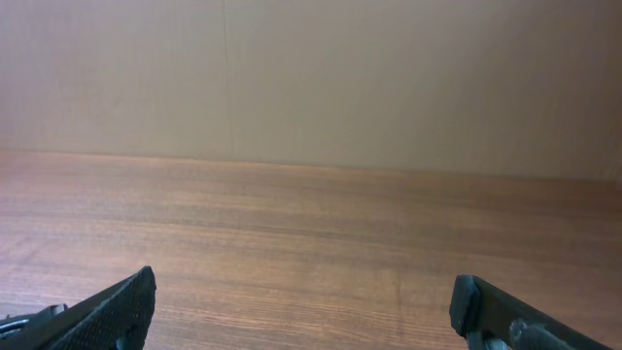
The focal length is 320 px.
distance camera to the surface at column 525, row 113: 0.554 metres
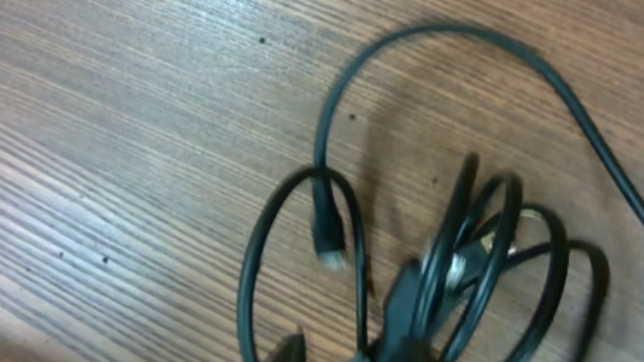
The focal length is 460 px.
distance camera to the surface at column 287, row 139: 0.237 metres
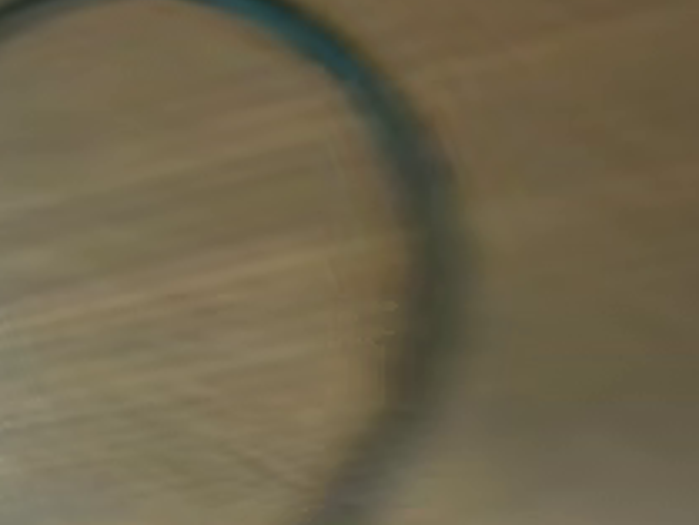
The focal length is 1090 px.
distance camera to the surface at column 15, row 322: 0.191 metres
